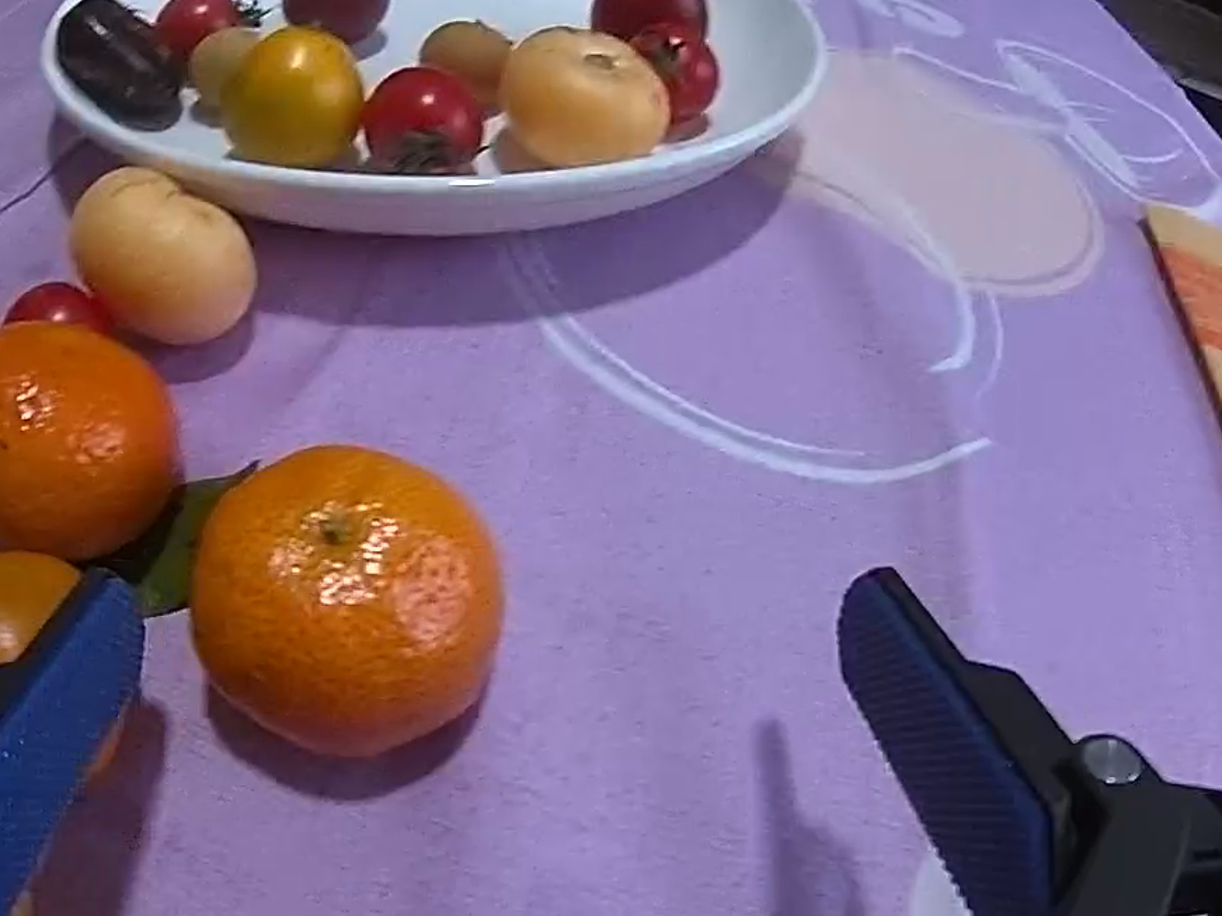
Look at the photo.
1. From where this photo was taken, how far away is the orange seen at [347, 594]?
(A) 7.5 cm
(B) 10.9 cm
(B) 10.9 cm
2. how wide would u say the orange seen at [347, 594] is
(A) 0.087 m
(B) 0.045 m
(B) 0.045 m
